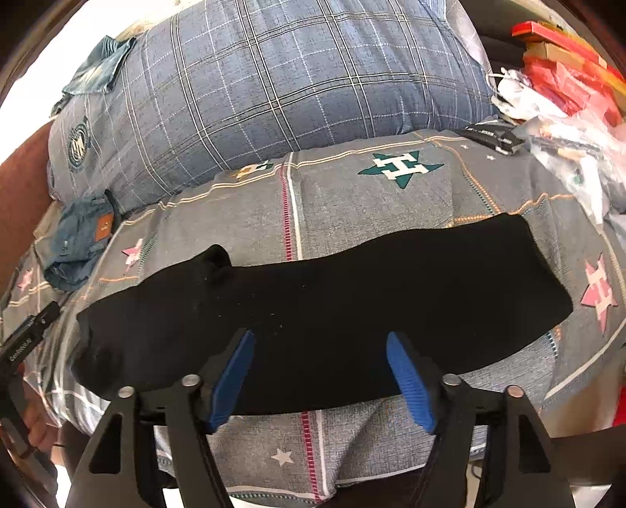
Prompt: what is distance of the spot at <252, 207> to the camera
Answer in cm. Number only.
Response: 29.8

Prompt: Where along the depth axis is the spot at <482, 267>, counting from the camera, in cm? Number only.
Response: 15.4

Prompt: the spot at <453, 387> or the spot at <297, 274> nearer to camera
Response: spot at <453, 387>

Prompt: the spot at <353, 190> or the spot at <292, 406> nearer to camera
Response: spot at <292, 406>

